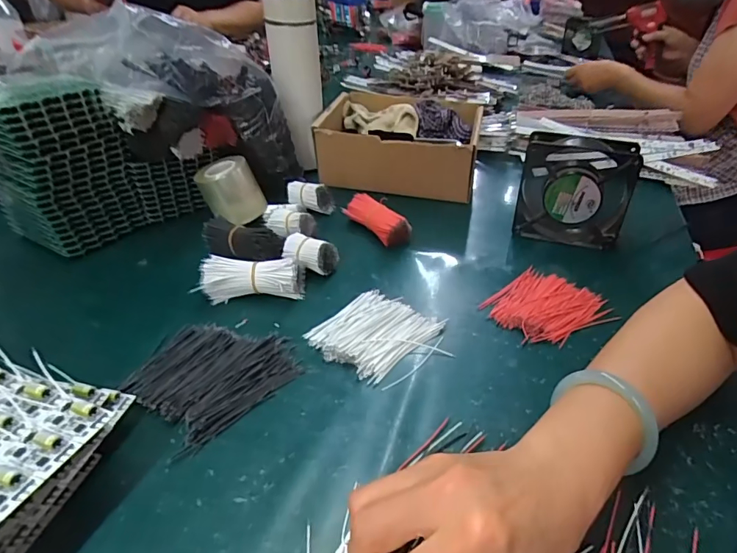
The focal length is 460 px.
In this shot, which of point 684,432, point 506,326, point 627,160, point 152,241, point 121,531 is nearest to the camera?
point 121,531

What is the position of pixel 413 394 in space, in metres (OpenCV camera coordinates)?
(0.036, 0.093, 0.357)

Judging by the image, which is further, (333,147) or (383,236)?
(333,147)

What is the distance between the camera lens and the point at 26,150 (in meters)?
0.43

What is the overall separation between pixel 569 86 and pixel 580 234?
0.70 metres

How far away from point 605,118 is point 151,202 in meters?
0.74

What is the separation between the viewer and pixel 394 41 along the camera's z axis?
154.9 cm

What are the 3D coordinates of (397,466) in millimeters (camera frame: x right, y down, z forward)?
(20, 130, 311)

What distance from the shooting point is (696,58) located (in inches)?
37.78

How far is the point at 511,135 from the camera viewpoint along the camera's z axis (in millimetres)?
738

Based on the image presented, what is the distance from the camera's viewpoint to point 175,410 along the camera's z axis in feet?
1.12

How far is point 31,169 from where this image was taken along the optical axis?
1.449 feet

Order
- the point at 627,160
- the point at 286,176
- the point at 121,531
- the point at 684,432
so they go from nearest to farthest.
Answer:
the point at 121,531
the point at 684,432
the point at 627,160
the point at 286,176

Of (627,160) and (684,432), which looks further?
(627,160)

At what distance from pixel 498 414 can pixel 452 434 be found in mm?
42

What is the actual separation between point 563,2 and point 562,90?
1697mm

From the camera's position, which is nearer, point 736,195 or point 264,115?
point 264,115

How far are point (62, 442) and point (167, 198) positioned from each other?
0.35 metres

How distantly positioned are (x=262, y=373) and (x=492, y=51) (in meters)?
1.29

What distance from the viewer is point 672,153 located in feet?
2.18

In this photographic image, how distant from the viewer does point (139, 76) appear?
47.2 cm

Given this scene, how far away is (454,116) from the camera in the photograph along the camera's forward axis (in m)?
0.66

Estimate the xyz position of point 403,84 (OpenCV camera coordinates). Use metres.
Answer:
(0.066, -0.356, 0.843)
